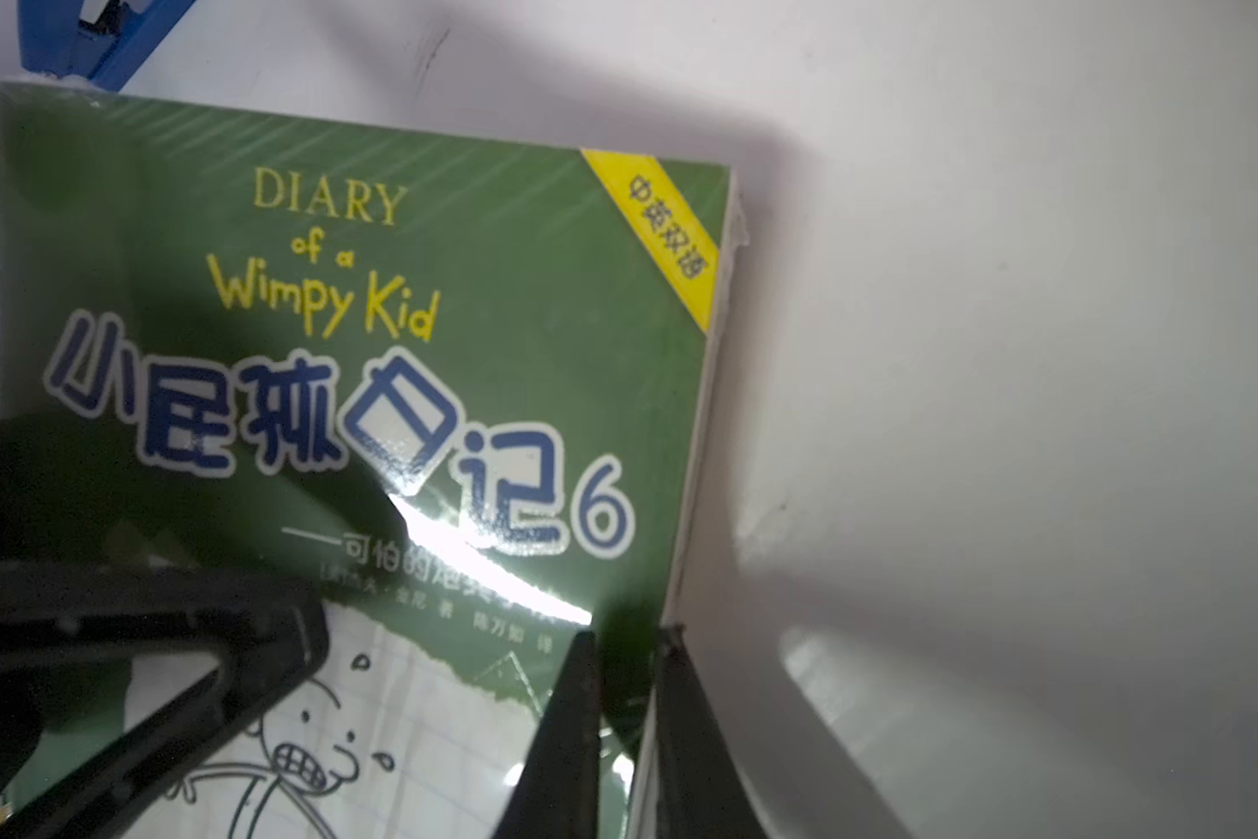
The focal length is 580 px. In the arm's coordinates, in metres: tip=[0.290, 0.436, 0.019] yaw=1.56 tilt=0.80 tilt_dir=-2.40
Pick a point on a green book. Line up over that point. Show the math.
Green book: at (358, 350)
Going straight down, the gripper lands at: (624, 666)
Error right in the image ≈ -0.044 m
Error up in the image ≈ 0.050 m
Image right, in the arm's axes = (cos(yaw), sin(yaw)) = (cos(1.56), sin(1.56)) = (0.011, 1.000)
Image up, in the arm's axes = (-sin(yaw), cos(yaw)) = (-1.000, 0.011)
Move = error right × image right + error up × image up = -0.044 × (0.011, 1.000) + 0.050 × (-1.000, 0.011) = (-0.050, -0.043) m
New position = tip + move = (0.290, 0.436) + (-0.050, -0.043) = (0.240, 0.393) m
Distance to move = √((-0.050)² + (-0.043)²) = 0.066 m
Already lined up (within 0.02 m)? 0.066 ≥ 0.02, so no
